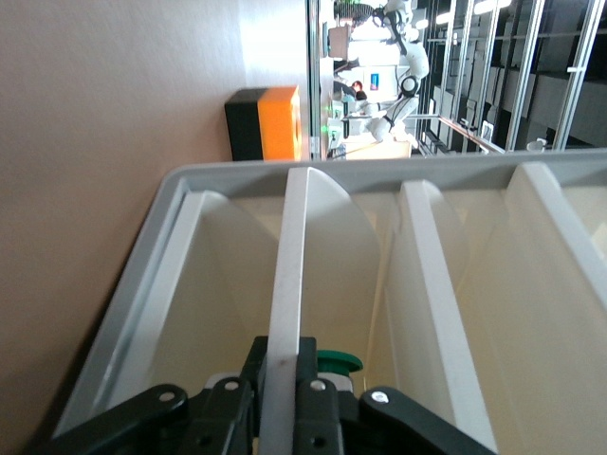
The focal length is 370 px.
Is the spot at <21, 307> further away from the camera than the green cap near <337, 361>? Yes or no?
no
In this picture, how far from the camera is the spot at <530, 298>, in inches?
7.9 inches
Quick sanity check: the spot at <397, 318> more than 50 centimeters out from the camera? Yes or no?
no
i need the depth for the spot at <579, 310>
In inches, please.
6.5 inches
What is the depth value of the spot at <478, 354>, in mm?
242 millimeters
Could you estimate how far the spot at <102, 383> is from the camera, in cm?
14.6 centimeters
